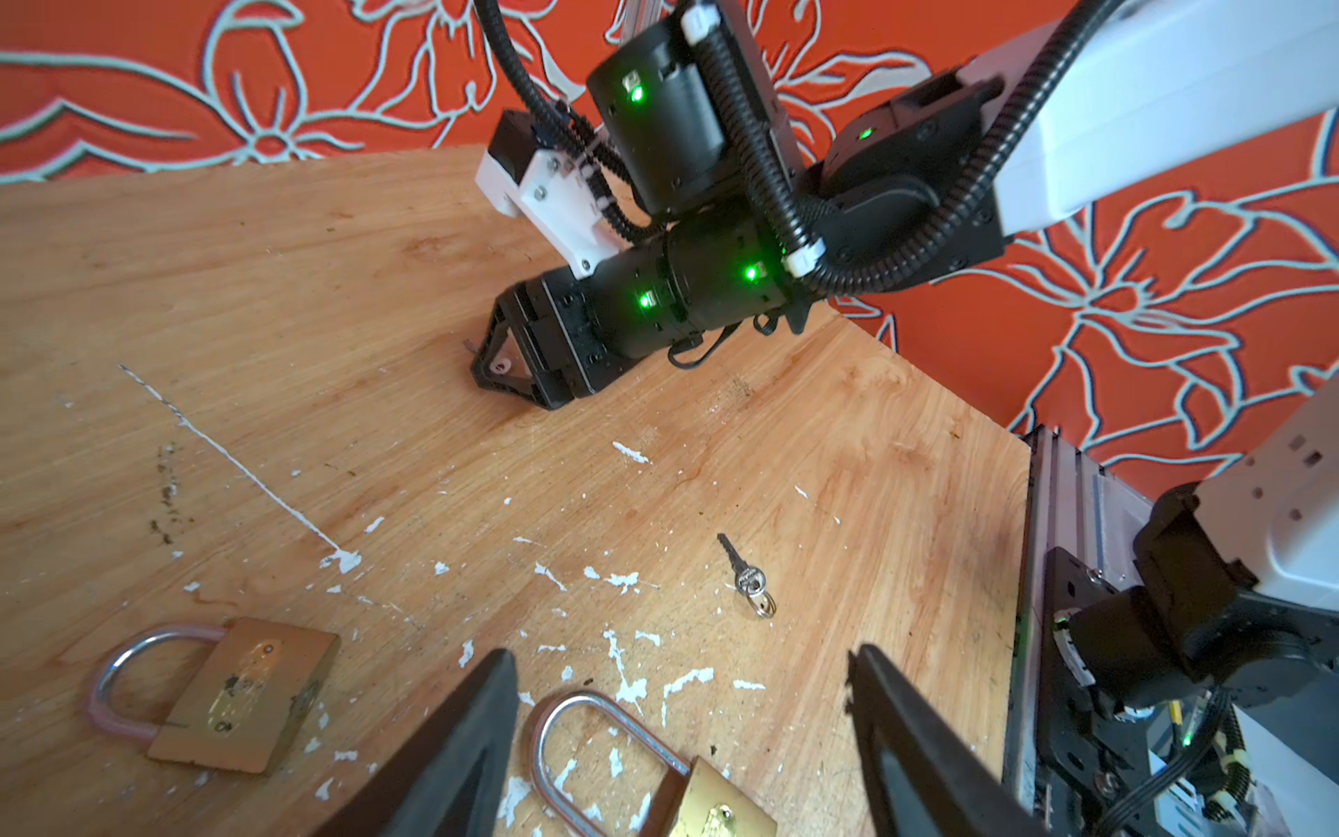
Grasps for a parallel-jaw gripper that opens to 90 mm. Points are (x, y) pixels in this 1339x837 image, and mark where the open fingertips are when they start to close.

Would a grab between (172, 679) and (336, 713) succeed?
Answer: Yes

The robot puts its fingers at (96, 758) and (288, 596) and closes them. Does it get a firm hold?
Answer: No

